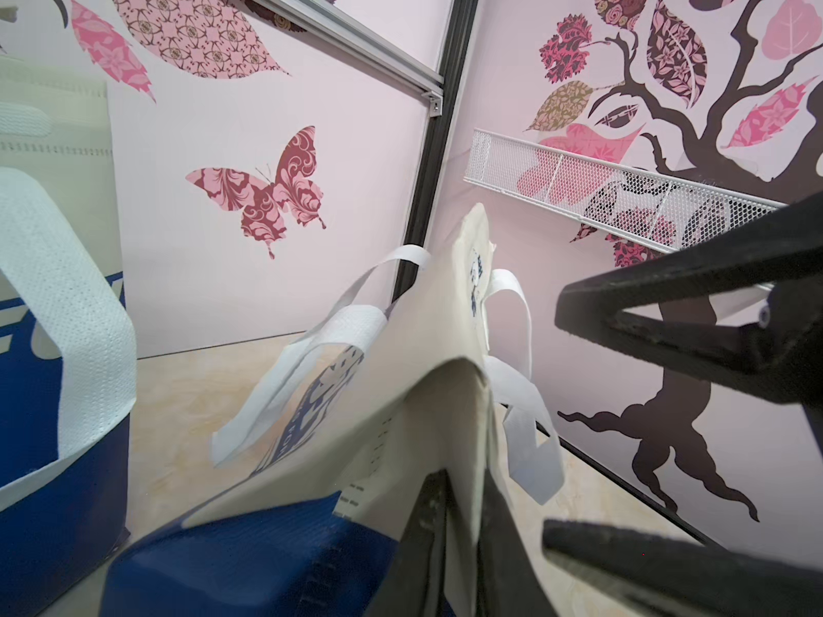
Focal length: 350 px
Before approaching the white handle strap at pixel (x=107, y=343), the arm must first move 138 millimetres to the left and 11 millimetres up.
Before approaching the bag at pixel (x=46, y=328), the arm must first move 143 millimetres to the left and 24 millimetres up.
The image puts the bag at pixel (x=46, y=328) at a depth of 121 millimetres.
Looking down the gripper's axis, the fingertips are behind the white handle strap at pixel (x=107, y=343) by 52 millimetres.
